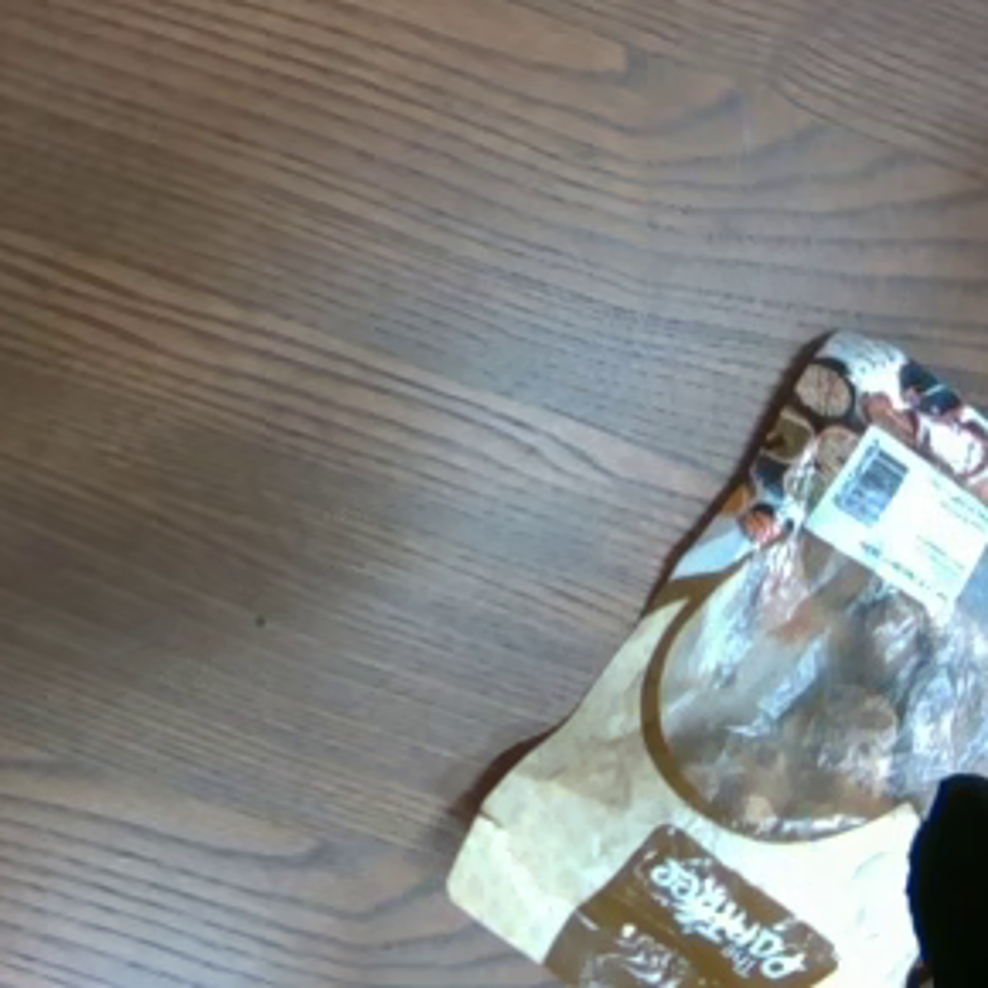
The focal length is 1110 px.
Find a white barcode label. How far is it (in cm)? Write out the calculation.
Position in the image: (901, 519)
Endpoints: (840, 475), (975, 568)
Apparent size = sqrt((975 - 840)^2 + (568 - 475)^2) = 164 px
Physical size ≈ 4.9 cm
Distance from the camera = focal length * physical size / apparent size = 1110 * 4.9 / 164 = 33.2 cm
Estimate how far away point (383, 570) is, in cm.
37.1
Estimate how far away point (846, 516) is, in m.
0.349
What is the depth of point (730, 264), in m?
0.371
